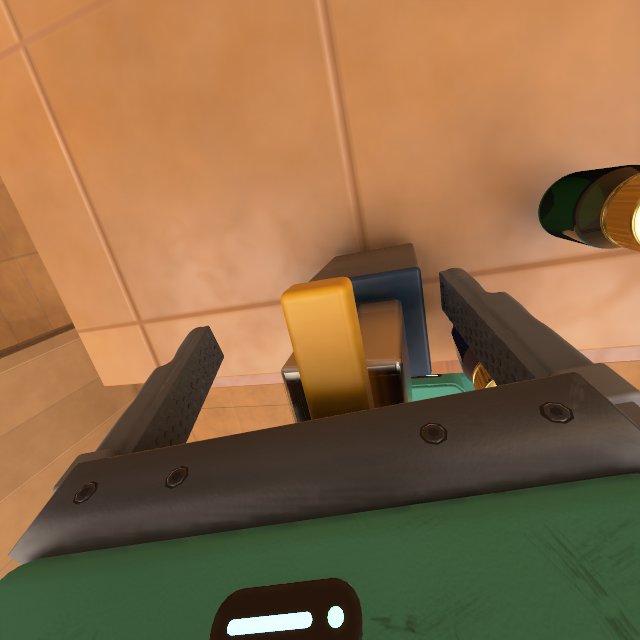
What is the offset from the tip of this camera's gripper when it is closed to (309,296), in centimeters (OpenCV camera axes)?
(-0.4, -0.4, -8.3)

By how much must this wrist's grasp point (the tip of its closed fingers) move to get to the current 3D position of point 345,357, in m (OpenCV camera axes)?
(0.004, 0.010, -0.080)

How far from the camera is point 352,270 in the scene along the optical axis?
152 millimetres

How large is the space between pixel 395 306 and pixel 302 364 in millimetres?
54

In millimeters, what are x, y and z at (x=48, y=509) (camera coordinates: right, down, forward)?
(-55, 39, 64)

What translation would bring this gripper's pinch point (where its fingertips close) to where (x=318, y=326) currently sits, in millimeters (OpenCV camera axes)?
(-2, 3, -81)

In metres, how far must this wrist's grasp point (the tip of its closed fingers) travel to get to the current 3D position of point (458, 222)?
0.104

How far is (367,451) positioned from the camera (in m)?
0.057

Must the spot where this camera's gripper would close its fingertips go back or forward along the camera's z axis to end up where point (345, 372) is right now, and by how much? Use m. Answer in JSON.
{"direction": "back", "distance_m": 0.079}

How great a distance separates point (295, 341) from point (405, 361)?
3.9 cm

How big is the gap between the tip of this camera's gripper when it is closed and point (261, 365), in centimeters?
12.3

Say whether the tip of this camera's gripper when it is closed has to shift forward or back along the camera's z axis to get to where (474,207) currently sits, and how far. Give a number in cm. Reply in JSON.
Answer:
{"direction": "forward", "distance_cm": 3.0}

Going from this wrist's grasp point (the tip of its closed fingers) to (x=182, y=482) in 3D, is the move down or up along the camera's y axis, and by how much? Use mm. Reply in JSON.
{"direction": "down", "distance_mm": 33}

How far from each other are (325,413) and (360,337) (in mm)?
21

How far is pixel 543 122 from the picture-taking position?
6.36 inches

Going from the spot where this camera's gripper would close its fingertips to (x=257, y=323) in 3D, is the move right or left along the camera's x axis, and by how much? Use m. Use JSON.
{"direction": "left", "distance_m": 0.050}

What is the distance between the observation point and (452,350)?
0.710 ft

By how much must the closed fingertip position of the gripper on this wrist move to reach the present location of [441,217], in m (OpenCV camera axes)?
(0.071, -0.060, 0.036)

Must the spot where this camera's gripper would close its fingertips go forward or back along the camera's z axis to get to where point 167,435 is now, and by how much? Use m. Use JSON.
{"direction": "back", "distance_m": 0.046}

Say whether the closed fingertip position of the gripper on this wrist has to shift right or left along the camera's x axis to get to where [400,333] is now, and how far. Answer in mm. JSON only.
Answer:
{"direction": "right", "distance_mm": 23}
